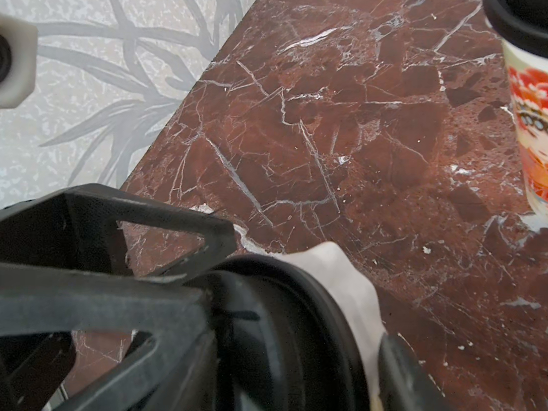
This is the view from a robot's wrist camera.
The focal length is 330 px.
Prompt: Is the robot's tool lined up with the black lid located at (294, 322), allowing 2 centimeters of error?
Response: yes

